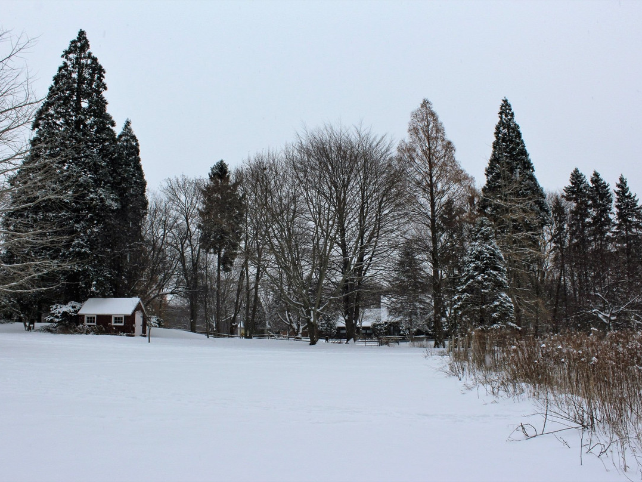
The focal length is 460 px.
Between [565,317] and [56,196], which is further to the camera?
[565,317]

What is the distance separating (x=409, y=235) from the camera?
28.0 metres

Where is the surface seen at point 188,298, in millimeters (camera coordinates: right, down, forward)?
(-13550, 5864, 46899)

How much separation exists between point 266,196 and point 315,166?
11.6ft

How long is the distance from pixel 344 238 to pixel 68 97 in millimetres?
24029

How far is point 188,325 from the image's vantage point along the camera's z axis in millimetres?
79300

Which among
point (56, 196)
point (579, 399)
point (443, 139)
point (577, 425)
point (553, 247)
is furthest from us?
point (553, 247)

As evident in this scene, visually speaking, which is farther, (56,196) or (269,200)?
(269,200)

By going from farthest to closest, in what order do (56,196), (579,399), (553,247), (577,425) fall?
(553,247)
(56,196)
(579,399)
(577,425)

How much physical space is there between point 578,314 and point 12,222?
2889 centimetres

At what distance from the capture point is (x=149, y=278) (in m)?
44.1

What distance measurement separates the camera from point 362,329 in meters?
65.7

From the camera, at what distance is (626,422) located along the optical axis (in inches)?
203

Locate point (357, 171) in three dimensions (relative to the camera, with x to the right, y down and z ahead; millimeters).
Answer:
(2229, -4254, 28173)

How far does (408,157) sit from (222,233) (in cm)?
1790

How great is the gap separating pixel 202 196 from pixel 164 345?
1910cm

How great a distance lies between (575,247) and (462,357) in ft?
85.5

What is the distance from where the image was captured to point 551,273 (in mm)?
36729

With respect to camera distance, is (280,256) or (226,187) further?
(226,187)

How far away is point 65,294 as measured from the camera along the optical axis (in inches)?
1407

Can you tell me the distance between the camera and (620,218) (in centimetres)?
3823

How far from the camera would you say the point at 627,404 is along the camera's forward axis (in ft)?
18.5

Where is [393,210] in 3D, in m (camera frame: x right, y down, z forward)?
(4.34, -1.85, 27.67)
